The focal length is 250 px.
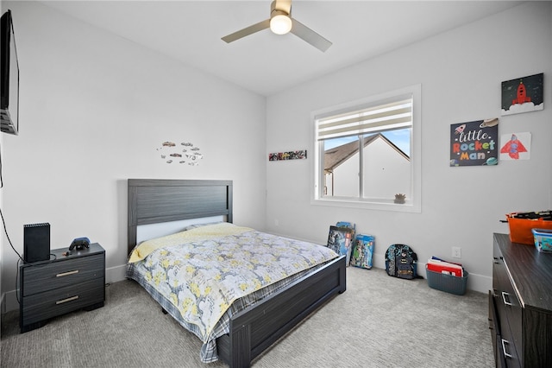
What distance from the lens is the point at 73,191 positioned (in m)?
2.56

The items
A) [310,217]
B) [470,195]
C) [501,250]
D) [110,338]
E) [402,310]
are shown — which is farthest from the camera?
[310,217]

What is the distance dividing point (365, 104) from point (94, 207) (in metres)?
3.62

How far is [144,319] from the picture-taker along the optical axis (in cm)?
210

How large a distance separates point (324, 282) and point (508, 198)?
2011 millimetres

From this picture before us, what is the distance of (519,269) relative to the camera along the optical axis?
1.19 meters

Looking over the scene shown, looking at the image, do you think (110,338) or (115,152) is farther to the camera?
(115,152)

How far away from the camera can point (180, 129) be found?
3449 mm

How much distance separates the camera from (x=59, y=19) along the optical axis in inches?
98.3

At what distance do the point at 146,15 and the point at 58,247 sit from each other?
2.53 meters

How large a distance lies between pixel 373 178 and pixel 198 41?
2.93 m

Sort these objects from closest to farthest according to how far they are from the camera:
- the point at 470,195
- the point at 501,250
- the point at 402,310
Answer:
the point at 501,250, the point at 402,310, the point at 470,195

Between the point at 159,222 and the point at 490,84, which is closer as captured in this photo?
the point at 490,84

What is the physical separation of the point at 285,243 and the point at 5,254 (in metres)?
2.61

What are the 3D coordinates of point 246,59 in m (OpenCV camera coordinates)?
(-0.41, -1.72, 3.38)

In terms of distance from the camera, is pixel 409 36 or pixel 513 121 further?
pixel 409 36

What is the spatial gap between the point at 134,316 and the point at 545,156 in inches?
156

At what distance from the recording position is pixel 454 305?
2328 millimetres

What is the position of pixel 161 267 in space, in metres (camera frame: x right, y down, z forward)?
(-1.05, 0.76, 2.25)

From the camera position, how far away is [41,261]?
6.46 ft

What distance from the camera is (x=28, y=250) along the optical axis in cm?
193

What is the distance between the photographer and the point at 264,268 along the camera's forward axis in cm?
200

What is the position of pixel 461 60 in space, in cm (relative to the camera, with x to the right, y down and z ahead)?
(202, -134, 269)
